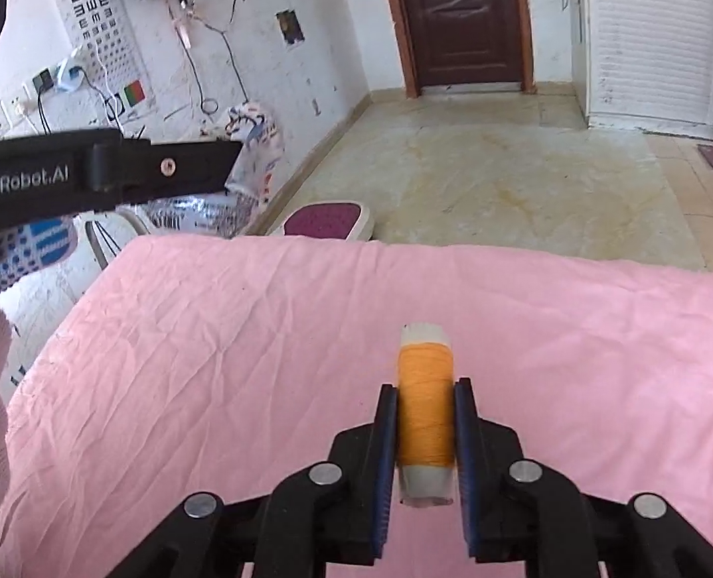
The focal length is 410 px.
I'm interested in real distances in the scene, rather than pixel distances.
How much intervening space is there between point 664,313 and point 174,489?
25.9 centimetres

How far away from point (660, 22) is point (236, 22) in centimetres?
199.3

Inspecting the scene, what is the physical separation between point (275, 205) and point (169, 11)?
3.315 ft

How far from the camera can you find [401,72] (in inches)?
101.13

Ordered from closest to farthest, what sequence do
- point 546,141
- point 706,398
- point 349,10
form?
point 706,398, point 546,141, point 349,10

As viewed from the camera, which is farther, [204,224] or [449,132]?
[449,132]

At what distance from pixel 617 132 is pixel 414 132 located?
1.143m

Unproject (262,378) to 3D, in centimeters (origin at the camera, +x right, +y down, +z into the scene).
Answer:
(-5.1, 4.7, 20.9)

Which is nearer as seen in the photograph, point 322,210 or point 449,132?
point 322,210

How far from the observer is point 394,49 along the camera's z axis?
2.449 metres

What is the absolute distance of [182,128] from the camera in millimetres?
1277

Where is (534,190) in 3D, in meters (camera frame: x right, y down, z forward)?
(0.720, -0.412, 1.523)

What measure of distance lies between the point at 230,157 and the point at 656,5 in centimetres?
224.5

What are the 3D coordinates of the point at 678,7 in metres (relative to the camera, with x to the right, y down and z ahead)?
(1.478, -1.424, 1.144)

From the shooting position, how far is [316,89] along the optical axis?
2.083 m

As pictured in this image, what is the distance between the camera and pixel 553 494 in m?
0.065

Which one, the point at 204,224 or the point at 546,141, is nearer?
the point at 204,224

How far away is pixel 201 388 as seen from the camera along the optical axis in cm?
21.6

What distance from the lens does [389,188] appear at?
179.7 cm

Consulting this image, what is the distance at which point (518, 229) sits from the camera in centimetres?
138.2

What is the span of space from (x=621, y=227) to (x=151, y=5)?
72.87 inches

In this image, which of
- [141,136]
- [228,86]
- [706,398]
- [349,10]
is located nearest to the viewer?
[706,398]

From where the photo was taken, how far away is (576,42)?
179.5 cm
